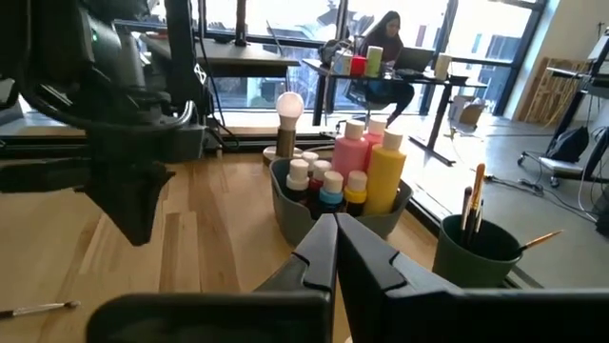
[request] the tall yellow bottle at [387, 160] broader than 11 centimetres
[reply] no
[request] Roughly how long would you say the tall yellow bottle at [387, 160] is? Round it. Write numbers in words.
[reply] twelve centimetres
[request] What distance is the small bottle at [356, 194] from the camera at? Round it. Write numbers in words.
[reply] forty-four centimetres
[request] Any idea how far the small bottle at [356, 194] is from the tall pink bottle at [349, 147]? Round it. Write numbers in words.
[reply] seven centimetres
